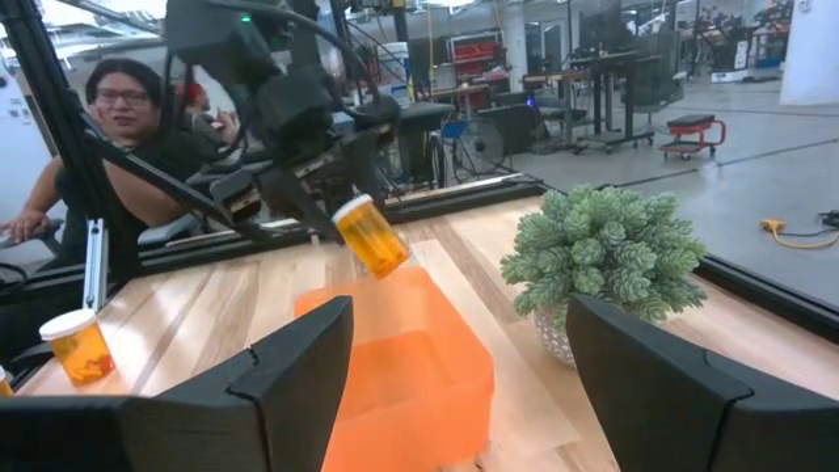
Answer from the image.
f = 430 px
* **the plant depth along approach from the gripper tips (m):** 0.187
* **the plant left/right of gripper:** right
